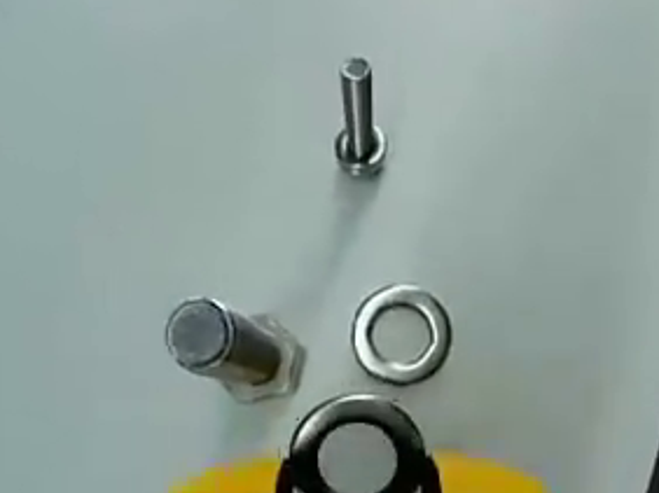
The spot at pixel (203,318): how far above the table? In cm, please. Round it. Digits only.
7
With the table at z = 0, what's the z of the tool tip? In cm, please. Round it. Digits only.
5
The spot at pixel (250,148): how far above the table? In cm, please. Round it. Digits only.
0
